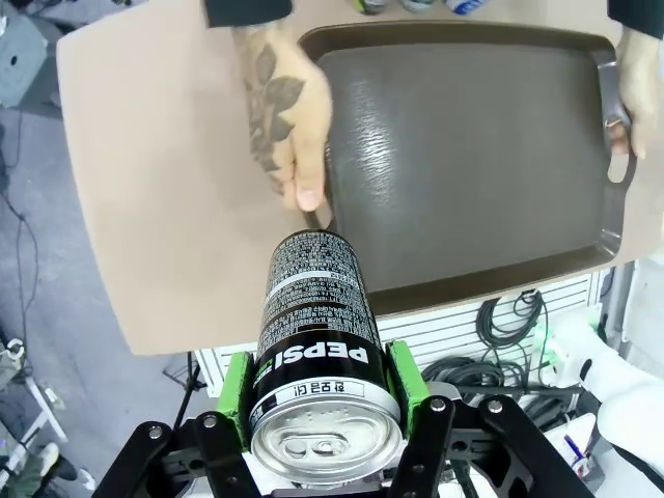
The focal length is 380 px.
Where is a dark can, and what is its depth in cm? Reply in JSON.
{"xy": [324, 419], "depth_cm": 10.4}
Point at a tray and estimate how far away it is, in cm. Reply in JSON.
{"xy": [471, 189], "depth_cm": 37.9}
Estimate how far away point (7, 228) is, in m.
1.407
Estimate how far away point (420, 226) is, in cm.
38.9
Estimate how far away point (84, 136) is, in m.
0.506
